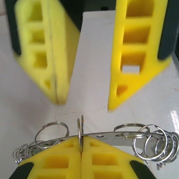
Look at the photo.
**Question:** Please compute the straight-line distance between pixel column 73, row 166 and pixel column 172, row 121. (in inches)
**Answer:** roughly 8.9in

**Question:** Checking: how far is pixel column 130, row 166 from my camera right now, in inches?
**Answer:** roughly 2.4in

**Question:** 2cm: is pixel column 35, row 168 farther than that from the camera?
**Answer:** yes

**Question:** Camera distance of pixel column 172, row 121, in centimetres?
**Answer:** roughly 24.3cm

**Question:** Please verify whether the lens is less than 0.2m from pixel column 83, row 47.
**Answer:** no

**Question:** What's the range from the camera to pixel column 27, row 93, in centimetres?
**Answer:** roughly 32.7cm

